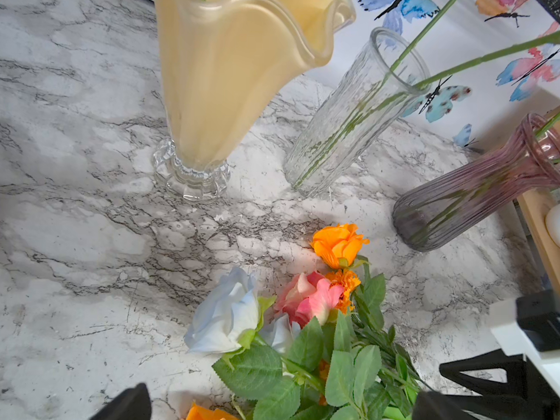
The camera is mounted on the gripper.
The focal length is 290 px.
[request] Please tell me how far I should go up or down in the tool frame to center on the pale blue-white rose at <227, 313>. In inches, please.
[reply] Down 2.0 inches.
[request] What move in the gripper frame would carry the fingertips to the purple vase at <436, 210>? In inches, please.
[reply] Right 9.0 inches; down 2.5 inches; forward 13.0 inches.
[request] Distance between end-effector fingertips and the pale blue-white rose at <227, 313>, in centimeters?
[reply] 12.2 centimeters.
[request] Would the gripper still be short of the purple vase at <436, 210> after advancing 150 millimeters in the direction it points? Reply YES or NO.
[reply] YES.
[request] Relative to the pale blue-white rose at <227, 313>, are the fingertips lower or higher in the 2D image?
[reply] Lower.
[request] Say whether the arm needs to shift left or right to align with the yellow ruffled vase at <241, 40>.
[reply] Left.
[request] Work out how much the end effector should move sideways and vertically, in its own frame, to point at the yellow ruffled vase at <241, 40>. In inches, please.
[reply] Left 0.9 inches; up 4.3 inches.
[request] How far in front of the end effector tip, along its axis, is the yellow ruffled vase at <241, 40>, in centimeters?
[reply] 13.3 centimeters.
